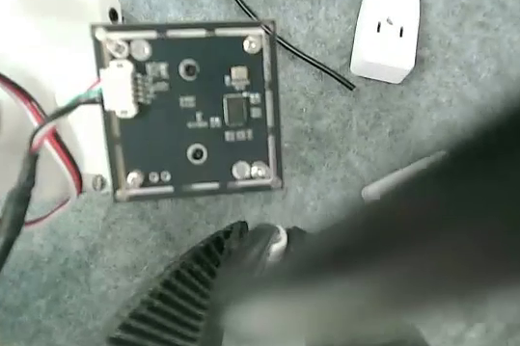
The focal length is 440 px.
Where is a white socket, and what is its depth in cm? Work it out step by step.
Position in the image: (389, 26)
Edge pixels: (357, 21), (418, 31)
Apparent size = √((418 - 357)² + (31 - 21)²) = 62 px
Real size ≈ 3.2 cm
Distance = focal length × real size / apparent size = 440 × 3.2 / 62 = 22.7 cm
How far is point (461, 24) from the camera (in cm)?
25.3
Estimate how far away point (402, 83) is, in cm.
25.0
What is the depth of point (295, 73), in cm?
24.8
